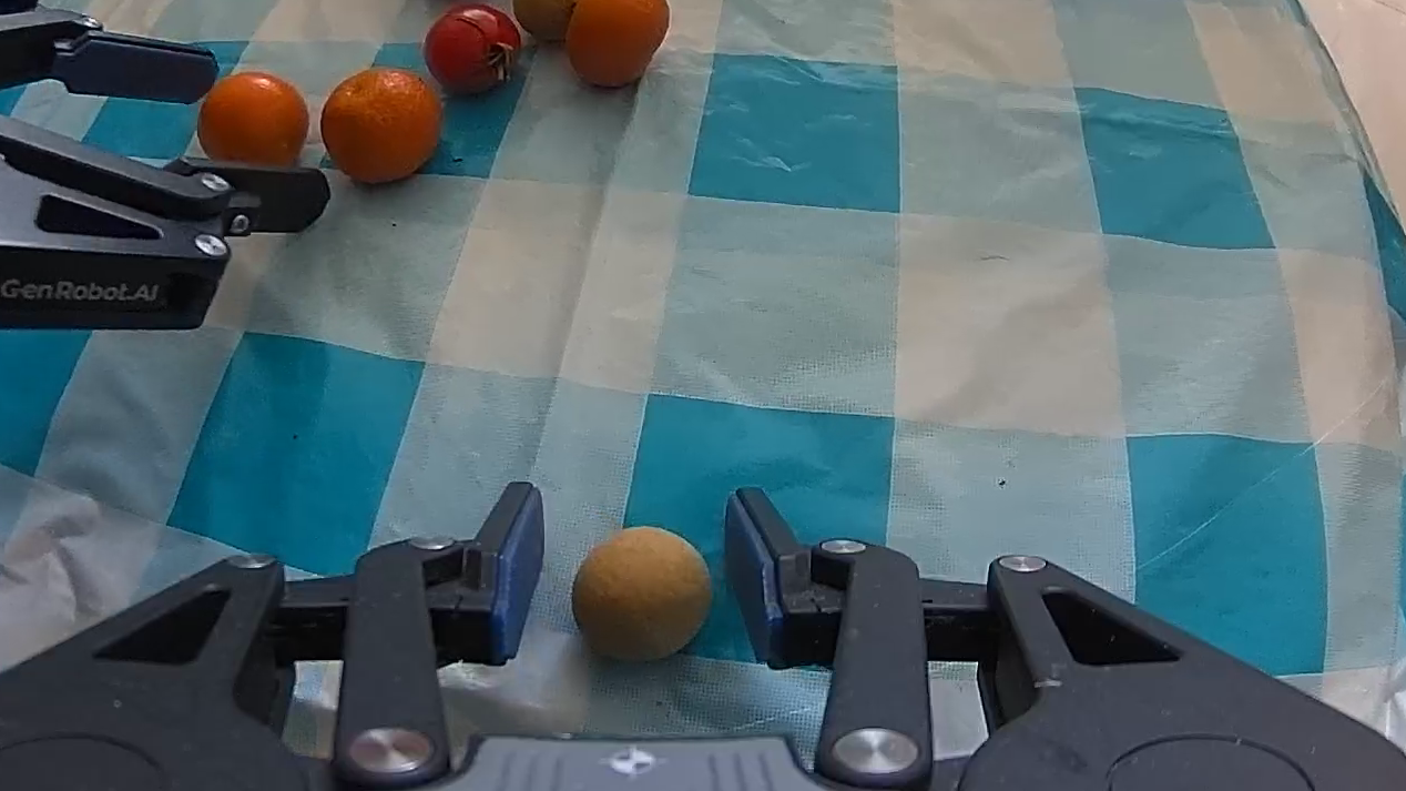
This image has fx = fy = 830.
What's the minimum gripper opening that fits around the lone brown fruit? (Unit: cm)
2.6 cm.
